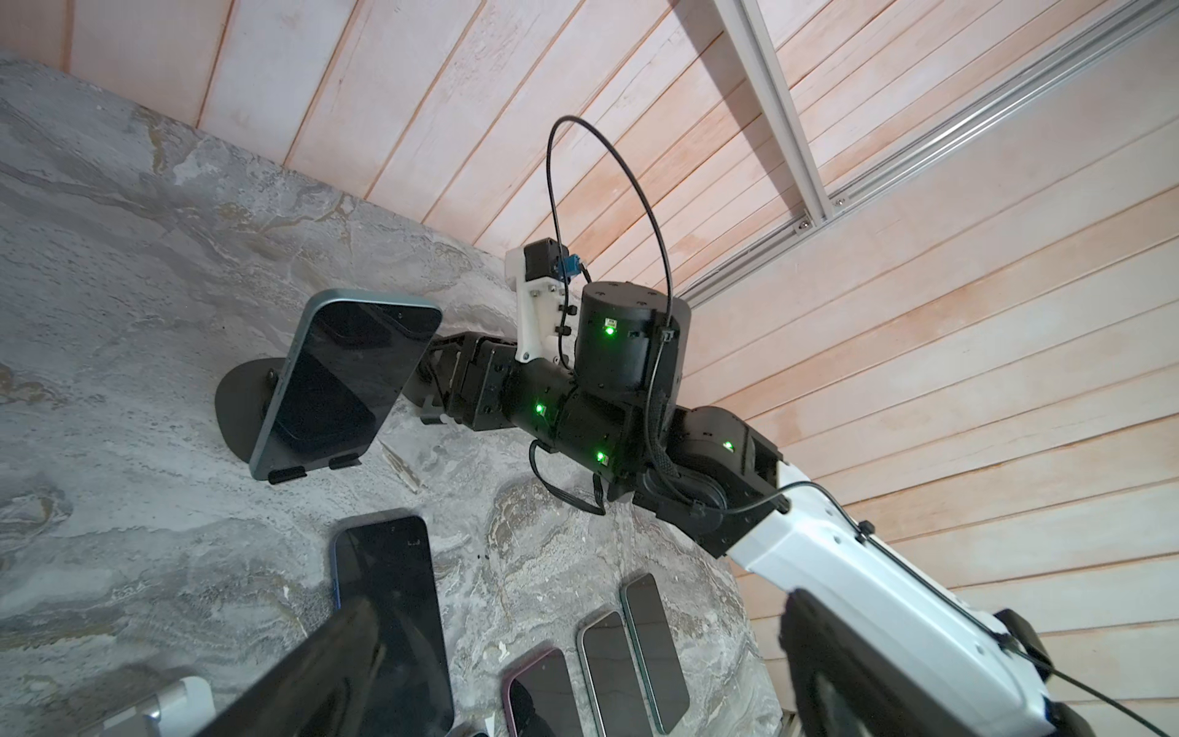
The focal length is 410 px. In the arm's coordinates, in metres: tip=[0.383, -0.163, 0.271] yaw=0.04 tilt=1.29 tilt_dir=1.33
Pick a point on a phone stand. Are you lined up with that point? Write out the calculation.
Phone stand: pixel (243, 409)
Spot straight below the gripper: (246, 708)
Gap right in the image ≈ -0.073 m
Gap up in the image ≈ 0.153 m
Image right, in the arm's axes = (cos(yaw), sin(yaw)) = (cos(0.04), sin(0.04)) = (0.999, 0.040)
Image up, in the arm's axes = (-sin(yaw), cos(yaw)) = (-0.040, 0.999)
Move = gap right × image right + gap up × image up = -0.073 × (0.999, 0.040) + 0.153 × (-0.040, 0.999) = (-0.079, 0.150) m
New position = tip + move = (0.383, -0.163) + (-0.079, 0.150) = (0.304, -0.013) m
Distance to move = √((-0.079)² + 0.150²) = 0.170 m
Lined up (within 0.02 m)? 0.170 ≥ 0.02, so no
